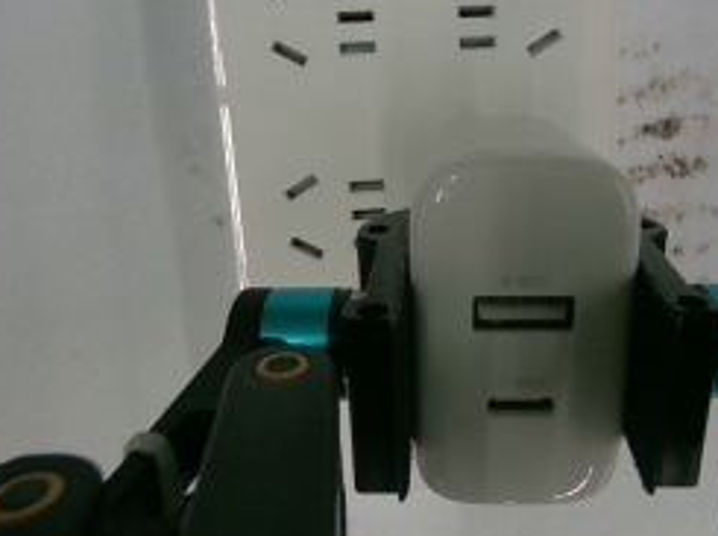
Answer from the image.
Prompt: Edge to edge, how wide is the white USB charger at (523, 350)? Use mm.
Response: 29

